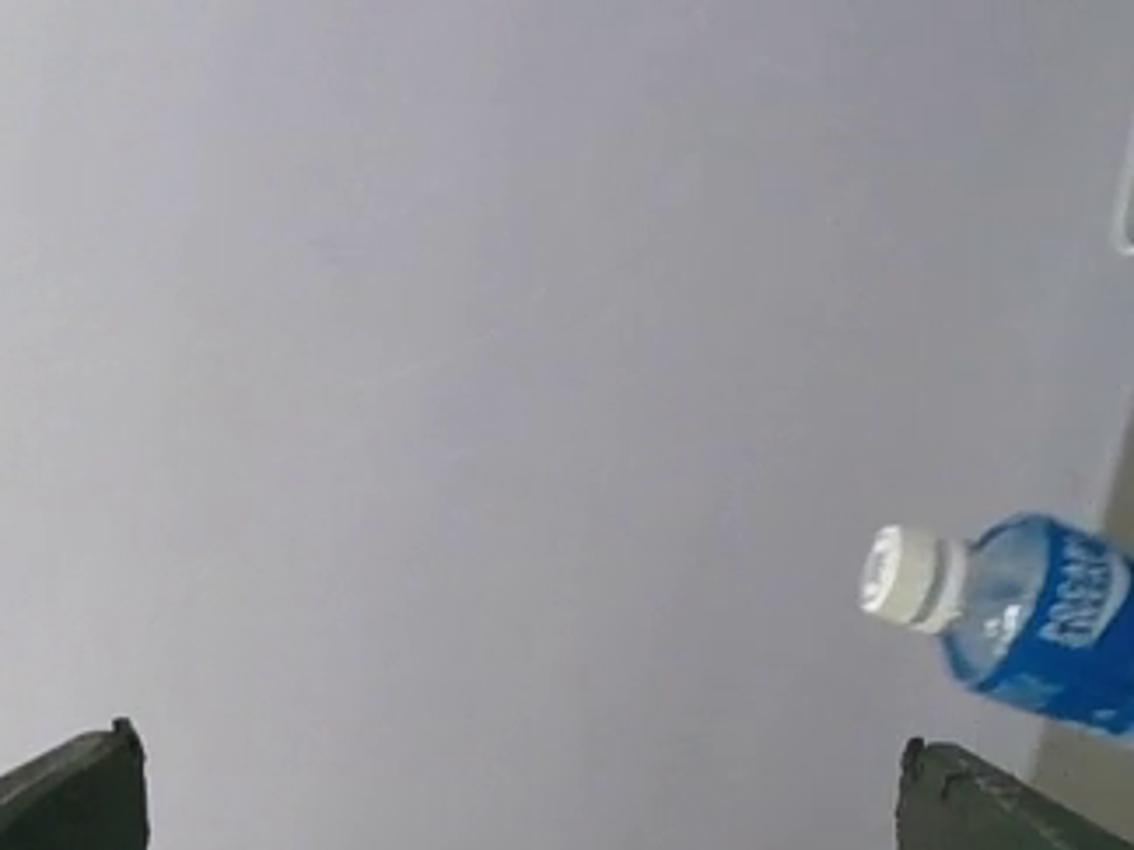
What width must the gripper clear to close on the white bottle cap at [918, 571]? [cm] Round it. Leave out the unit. 3
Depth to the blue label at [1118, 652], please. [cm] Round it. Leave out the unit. 41
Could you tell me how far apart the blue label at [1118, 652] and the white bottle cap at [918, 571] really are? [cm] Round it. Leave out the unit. 6
